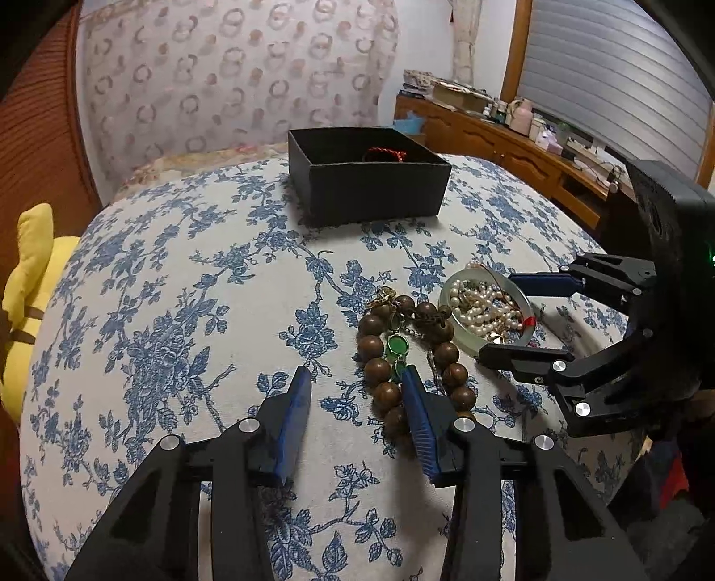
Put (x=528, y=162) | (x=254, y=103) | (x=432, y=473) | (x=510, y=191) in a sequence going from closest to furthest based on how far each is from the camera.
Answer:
1. (x=432, y=473)
2. (x=510, y=191)
3. (x=528, y=162)
4. (x=254, y=103)

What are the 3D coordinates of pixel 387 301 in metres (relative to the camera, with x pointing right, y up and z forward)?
(0.018, 0.002, 0.159)

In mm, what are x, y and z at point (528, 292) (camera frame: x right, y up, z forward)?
(128, 9, 178)

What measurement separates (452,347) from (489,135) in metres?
1.64

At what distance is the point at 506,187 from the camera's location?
357 millimetres

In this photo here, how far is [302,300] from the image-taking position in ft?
0.56

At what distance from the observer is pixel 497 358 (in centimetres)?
13.9

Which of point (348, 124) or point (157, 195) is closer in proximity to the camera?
point (157, 195)

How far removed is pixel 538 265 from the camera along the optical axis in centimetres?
22.6

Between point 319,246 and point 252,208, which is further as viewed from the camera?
point 252,208

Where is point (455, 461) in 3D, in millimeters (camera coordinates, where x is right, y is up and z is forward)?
(26, -42, 61)

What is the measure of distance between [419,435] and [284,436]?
4.3cm

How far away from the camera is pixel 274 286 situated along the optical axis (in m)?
0.17

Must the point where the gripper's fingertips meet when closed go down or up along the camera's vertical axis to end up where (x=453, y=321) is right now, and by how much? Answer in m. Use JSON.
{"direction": "up", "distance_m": 0.025}

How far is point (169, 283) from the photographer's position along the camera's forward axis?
0.17 meters

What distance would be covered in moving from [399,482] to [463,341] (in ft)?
0.29

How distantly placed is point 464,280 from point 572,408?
0.12m

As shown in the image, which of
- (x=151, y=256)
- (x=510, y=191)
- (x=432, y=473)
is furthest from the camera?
(x=510, y=191)

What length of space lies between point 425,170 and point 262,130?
198.8 cm

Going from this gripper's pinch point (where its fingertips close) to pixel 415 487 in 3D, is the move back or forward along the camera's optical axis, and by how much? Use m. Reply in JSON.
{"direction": "back", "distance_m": 0.028}

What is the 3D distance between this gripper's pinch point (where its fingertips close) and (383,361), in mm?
15

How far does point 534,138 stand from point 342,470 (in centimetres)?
182.0

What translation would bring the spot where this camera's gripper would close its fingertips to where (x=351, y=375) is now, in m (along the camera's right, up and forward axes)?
(-0.003, -0.002, 0.008)

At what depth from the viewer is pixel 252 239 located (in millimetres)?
207

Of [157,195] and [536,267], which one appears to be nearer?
[536,267]

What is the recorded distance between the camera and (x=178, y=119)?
1.27 metres

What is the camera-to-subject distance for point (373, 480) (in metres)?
0.10
